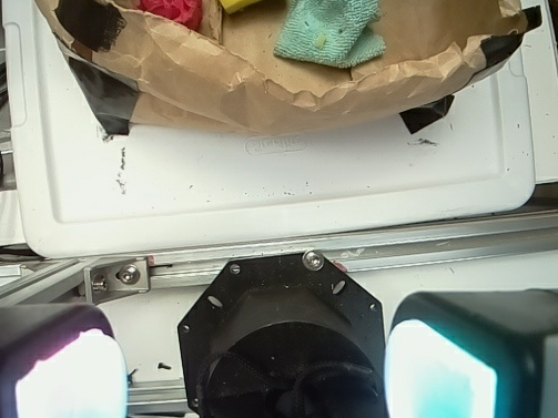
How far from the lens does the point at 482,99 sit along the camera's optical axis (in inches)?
12.12

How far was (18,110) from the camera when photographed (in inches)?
11.31

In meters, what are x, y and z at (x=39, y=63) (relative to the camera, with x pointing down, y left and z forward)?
(-0.125, 0.205, 0.285)

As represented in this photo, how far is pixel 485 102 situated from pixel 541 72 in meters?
0.06

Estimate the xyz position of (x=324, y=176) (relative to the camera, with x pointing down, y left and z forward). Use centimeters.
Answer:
(-2.6, -3.7, 30.2)

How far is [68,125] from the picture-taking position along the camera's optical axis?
29.0cm

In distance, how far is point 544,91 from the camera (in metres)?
0.31

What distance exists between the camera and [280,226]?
0.30 metres

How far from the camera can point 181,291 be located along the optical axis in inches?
12.32

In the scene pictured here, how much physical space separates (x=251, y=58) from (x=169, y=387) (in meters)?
0.29

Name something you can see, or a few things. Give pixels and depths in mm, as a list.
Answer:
- white board (292, 177): 301 mm
- blue cloth (332, 10): 250 mm

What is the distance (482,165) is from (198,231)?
24.1 centimetres

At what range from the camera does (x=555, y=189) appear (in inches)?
12.83

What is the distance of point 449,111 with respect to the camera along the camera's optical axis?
30.6cm

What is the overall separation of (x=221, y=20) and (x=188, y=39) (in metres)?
0.13
